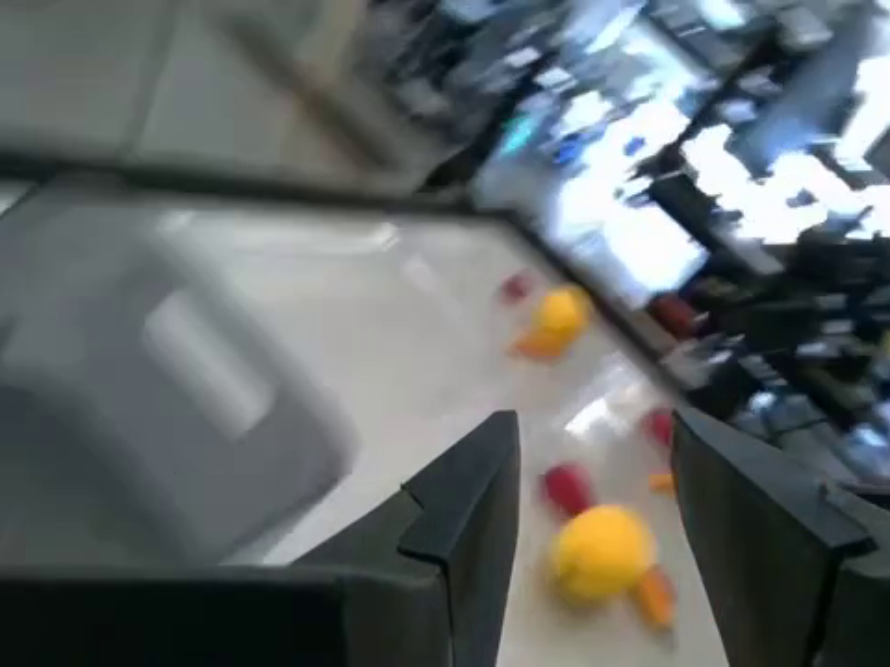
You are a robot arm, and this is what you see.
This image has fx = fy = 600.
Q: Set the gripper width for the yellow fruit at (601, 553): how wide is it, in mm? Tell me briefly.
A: Maybe 46 mm.
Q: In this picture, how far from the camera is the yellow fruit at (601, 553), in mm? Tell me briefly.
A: Its depth is about 322 mm.
